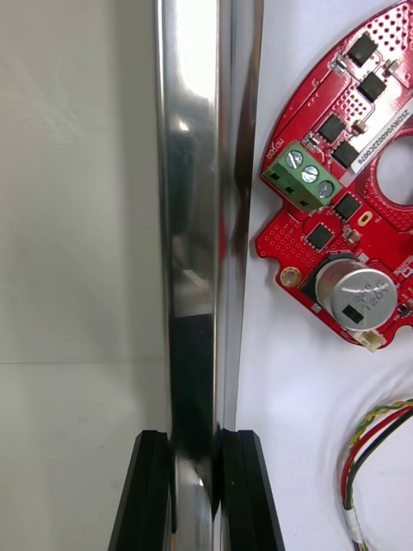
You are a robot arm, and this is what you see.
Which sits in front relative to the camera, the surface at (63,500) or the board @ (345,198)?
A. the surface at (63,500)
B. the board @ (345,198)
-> B
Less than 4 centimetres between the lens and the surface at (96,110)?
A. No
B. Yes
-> A
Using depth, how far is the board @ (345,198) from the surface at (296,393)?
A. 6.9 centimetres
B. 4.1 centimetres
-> A
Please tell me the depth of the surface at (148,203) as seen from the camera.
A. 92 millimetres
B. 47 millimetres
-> A
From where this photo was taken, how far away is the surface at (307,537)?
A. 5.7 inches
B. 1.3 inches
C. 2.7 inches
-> A
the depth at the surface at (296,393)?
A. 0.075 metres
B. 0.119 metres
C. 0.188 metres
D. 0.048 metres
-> B
